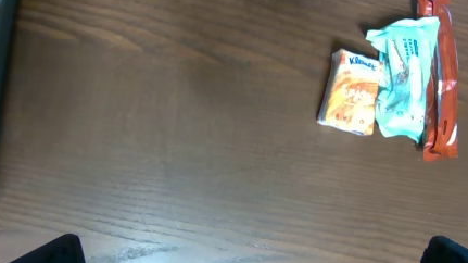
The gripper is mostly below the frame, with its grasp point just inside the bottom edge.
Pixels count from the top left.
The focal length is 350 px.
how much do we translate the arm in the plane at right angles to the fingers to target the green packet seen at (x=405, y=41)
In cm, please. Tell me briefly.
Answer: Move 14.6 cm right and 0.1 cm up.
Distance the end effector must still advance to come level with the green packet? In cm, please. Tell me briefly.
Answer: Still 26.8 cm.
